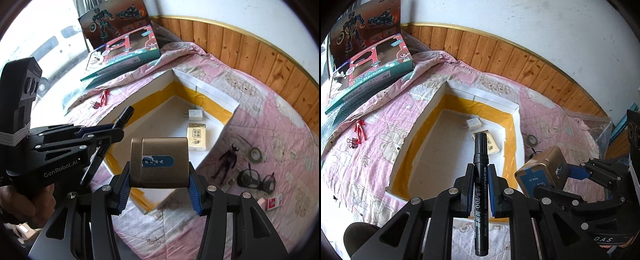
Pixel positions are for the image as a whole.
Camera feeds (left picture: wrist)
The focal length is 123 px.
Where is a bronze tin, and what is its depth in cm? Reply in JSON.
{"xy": [159, 162], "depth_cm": 10.0}
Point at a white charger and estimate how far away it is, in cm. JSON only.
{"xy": [194, 115], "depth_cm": 35.7}
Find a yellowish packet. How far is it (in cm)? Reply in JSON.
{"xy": [196, 139], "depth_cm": 31.4}
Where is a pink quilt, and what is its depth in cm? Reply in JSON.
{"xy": [259, 124], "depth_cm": 31.6}
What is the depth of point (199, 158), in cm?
31.0
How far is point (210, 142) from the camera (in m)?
0.330
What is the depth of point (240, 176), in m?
0.262
